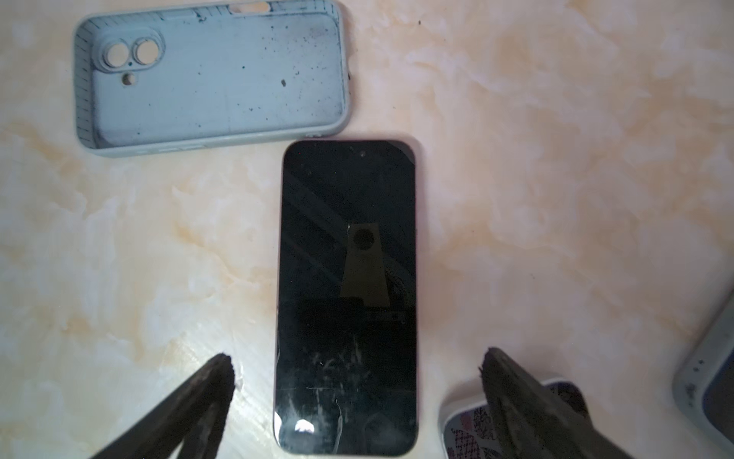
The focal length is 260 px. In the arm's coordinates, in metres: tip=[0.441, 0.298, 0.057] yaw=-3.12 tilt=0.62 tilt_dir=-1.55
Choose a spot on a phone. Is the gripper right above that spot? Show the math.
Phone: pixel (345, 360)
Going straight down, the gripper lands at: (353, 337)
Offset right in the picture ≈ -0.004 m
Offset up in the picture ≈ -0.011 m
Picture right, in the arm's axes = (cos(yaw), sin(yaw)) = (cos(-3.12), sin(-3.12)) = (-1.000, -0.022)
Picture up, in the arm's axes = (-sin(yaw), cos(yaw)) = (0.022, -1.000)
Move = offset right × picture right + offset up × picture up = -0.004 × (-1.000, -0.022) + (-0.011) × (0.022, -1.000) = (0.004, 0.011) m
Goal = tip + move = (0.441, 0.298) + (0.004, 0.011) = (0.445, 0.309) m
Length of the move = √(0.004² + 0.011²) = 0.012 m
Lined up (within 0.02 m)? 0.012 < 0.02, so yes
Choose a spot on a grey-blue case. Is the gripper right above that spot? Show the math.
Grey-blue case: pixel (246, 77)
Going straight down, the gripper lands at: (353, 337)
Offset right in the picture ≈ -0.060 m
Offset up in the picture ≈ 0.133 m
Picture right, in the arm's axes = (cos(yaw), sin(yaw)) = (cos(-3.12), sin(-3.12)) = (-1.000, -0.022)
Picture up, in the arm's axes = (-sin(yaw), cos(yaw)) = (0.022, -1.000)
Move = offset right × picture right + offset up × picture up = -0.060 × (-1.000, -0.022) + 0.133 × (0.022, -1.000) = (0.063, -0.132) m
Goal = tip + move = (0.441, 0.298) + (0.063, -0.132) = (0.504, 0.166) m
Length of the move = √(0.063² + (-0.132)²) = 0.146 m
Lined up (within 0.02 m)? 0.146 ≥ 0.02, so no
